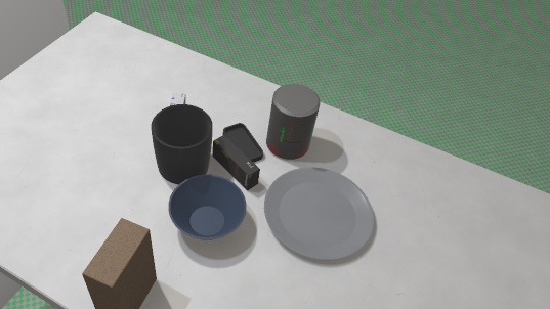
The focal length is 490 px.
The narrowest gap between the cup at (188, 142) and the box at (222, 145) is 6 millimeters.
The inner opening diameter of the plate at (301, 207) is 162 millimeters.
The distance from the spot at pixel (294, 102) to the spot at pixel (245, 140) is 128 millimeters.
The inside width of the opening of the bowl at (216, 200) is 106 millimeters.
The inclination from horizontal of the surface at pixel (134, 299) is 90 degrees.
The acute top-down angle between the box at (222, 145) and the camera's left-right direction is 47 degrees.
